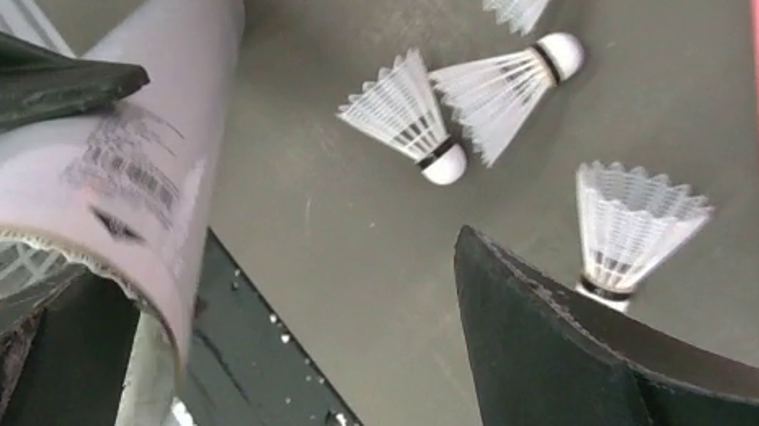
Can you tell me the distance from the gripper's fingers to the white shuttlecock located at (x=394, y=110)? (Unit: inches) Format: JSON
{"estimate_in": 9.0}
